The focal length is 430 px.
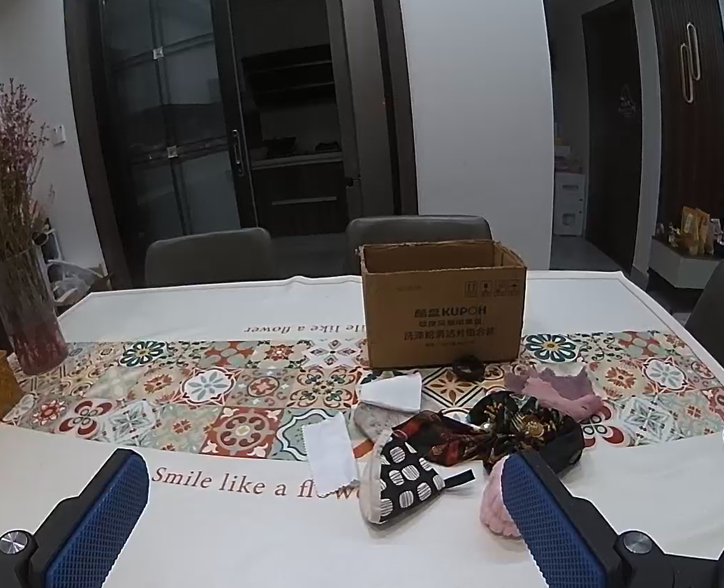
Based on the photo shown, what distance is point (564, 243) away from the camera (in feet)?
11.687

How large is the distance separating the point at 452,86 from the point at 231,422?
4.990ft

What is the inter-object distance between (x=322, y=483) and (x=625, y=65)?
3.489 metres

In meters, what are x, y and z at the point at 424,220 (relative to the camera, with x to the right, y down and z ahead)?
(0.158, -0.184, 1.058)

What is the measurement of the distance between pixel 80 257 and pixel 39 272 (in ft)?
5.059

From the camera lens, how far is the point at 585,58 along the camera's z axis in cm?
311.2

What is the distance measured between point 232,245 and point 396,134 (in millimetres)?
916

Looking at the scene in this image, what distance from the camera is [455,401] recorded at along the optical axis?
55.6 centimetres

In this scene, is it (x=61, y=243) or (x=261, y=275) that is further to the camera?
(x=61, y=243)

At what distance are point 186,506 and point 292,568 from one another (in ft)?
0.488

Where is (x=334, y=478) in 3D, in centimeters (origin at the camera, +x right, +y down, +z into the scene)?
(-2.8, 20.2, 43.9)

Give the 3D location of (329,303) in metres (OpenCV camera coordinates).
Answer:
(-0.067, 0.019, 0.881)

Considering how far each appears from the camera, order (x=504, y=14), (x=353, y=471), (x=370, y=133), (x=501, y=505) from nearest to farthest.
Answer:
(x=501, y=505) → (x=353, y=471) → (x=504, y=14) → (x=370, y=133)

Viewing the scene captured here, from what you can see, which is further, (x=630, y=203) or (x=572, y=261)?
(x=572, y=261)

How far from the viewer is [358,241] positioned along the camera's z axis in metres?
1.068

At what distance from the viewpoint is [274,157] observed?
12.099 feet

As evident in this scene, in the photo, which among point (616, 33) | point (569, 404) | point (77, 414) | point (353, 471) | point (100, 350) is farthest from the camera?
point (616, 33)

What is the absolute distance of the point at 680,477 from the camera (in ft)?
1.220

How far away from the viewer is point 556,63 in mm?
3369

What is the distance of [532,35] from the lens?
1422mm

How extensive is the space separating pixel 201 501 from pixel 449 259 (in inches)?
20.81

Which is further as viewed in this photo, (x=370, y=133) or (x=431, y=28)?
(x=370, y=133)

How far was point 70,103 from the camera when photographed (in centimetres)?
161.2
